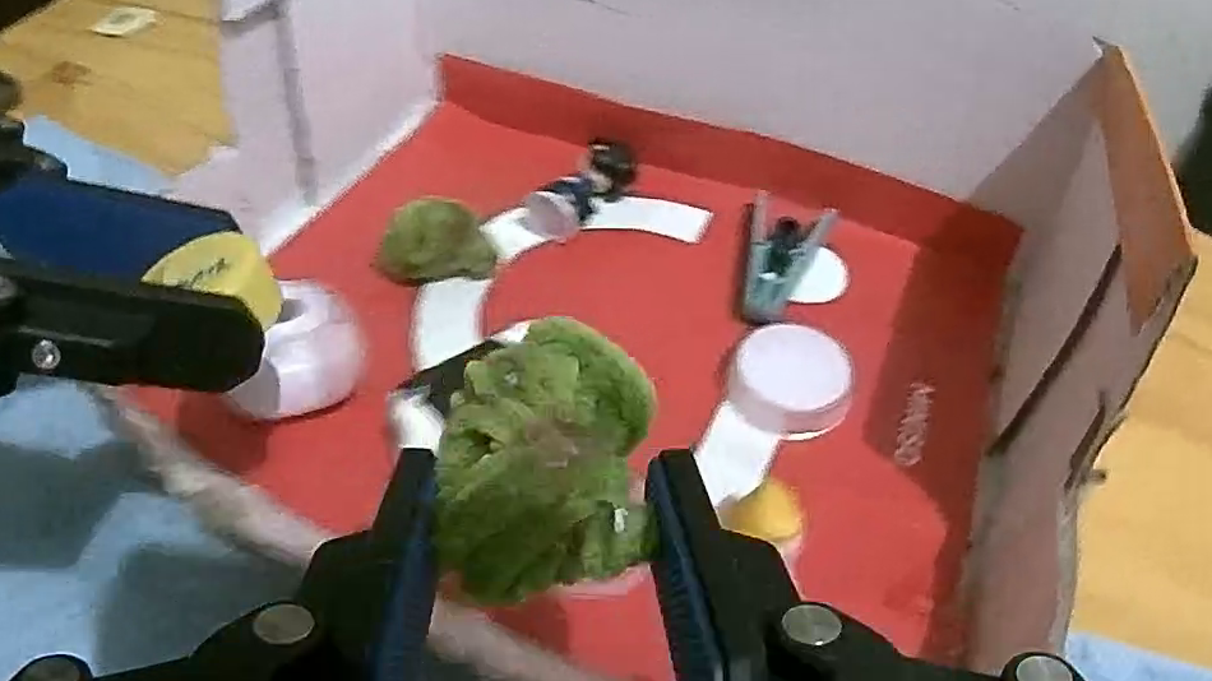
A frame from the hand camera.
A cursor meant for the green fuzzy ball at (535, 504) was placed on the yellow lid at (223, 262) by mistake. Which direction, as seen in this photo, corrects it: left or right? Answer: Right.
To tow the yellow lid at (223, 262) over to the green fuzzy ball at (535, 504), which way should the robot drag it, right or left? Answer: Right.
